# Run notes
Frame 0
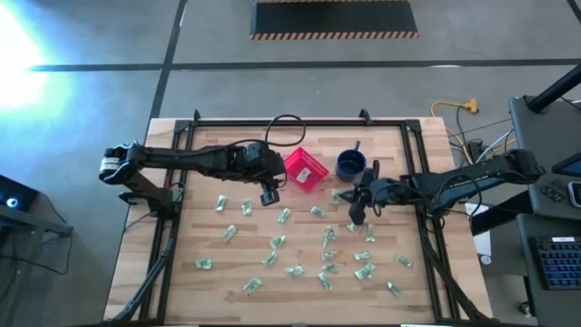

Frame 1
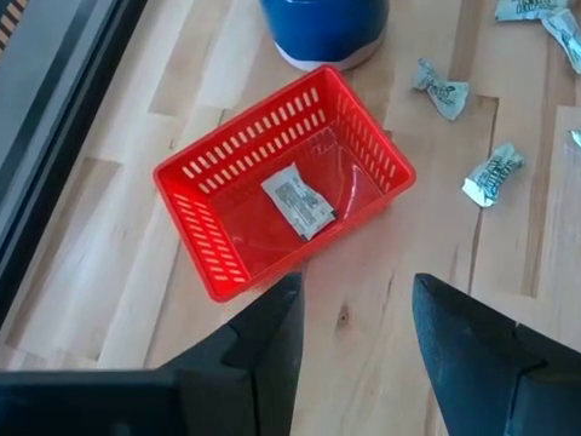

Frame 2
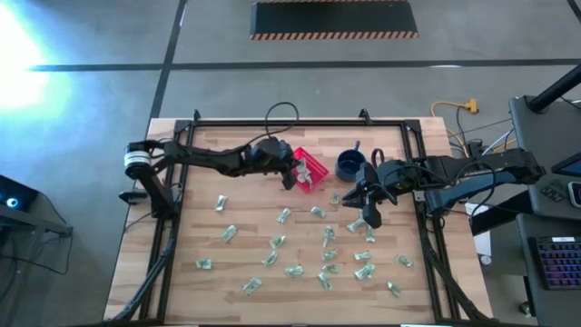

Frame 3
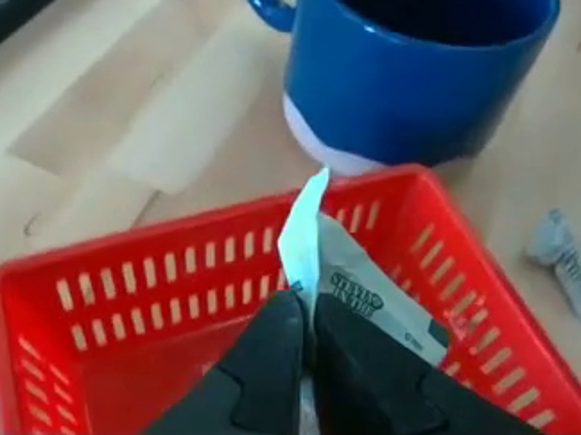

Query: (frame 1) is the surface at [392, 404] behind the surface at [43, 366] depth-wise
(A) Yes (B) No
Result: (B) No
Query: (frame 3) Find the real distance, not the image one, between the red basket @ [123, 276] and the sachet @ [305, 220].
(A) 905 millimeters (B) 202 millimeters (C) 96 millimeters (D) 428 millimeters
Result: (C) 96 millimeters
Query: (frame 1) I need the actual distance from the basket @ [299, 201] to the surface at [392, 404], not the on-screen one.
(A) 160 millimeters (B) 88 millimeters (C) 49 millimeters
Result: (A) 160 millimeters
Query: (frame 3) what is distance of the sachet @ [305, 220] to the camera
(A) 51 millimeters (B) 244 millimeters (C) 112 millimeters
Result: (C) 112 millimeters
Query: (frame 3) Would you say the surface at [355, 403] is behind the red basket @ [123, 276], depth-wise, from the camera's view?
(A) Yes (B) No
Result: (B) No
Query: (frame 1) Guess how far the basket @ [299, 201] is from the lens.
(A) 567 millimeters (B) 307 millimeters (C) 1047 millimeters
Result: (B) 307 millimeters
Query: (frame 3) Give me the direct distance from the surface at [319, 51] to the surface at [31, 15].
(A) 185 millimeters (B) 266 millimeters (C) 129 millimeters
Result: (A) 185 millimeters
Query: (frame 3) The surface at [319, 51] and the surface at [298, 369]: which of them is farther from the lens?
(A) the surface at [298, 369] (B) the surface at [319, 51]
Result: (B) the surface at [319, 51]
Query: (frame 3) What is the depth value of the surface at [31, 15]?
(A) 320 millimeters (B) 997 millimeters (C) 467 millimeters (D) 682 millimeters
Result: (A) 320 millimeters
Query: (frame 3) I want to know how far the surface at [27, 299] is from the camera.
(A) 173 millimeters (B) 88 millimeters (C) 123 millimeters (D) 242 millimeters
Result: (A) 173 millimeters
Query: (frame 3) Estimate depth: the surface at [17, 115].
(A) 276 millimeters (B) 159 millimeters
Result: (A) 276 millimeters
